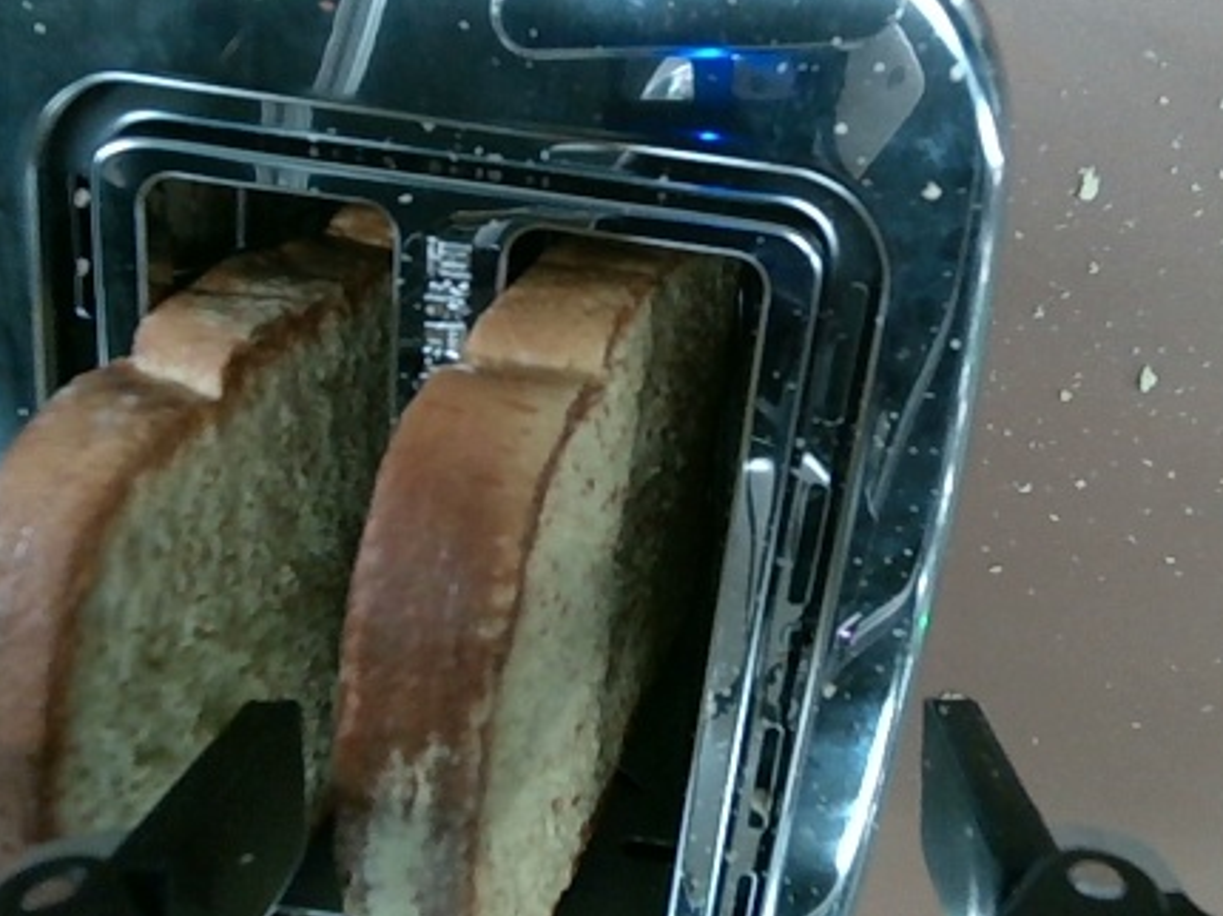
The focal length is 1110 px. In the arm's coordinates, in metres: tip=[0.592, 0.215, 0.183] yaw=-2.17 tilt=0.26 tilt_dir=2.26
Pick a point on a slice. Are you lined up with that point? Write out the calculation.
Slice: pixel (152, 567)
Spot straight below the gripper: (614, 727)
Offset right in the image ≈ -0.054 m
Offset up in the image ≈ 0.038 m
Image right, in the arm's axes = (cos(yaw), sin(yaw)) = (cos(-2.17), sin(-2.17)) = (-0.564, -0.826)
Image up, in the arm's axes = (-sin(yaw), cos(yaw)) = (0.826, -0.564)
Move = offset right · image right + offset up · image up = -0.054 · (-0.564, -0.826) + 0.038 · (0.826, -0.564) = (0.062, 0.023) m
Goal = tip + move = (0.592, 0.215) + (0.062, 0.023) = (0.654, 0.238) m
Length of the move = √(0.062² + 0.023²) = 0.066 m
Lined up (within 0.02 m)? 0.066 ≥ 0.02, so no
